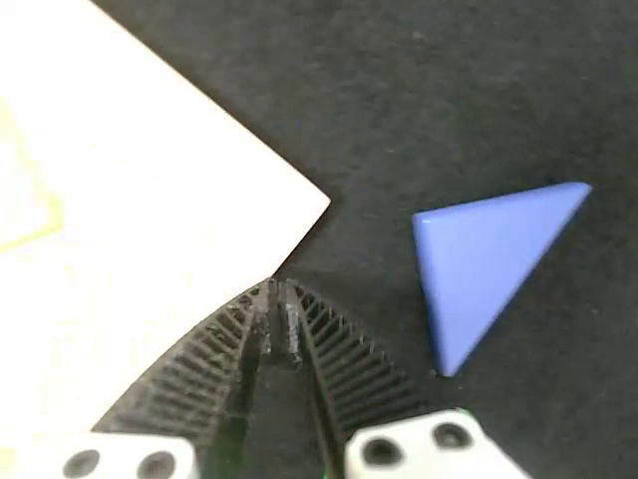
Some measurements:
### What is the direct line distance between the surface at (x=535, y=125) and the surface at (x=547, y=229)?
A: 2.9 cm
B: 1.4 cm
A: 2.9 cm

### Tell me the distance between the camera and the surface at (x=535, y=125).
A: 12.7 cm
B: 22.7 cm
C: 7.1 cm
A: 12.7 cm

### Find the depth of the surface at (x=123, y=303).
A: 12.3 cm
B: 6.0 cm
A: 12.3 cm

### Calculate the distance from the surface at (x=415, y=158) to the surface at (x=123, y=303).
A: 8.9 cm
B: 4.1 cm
A: 8.9 cm

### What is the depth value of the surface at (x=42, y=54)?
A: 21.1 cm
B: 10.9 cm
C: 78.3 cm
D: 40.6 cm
B: 10.9 cm

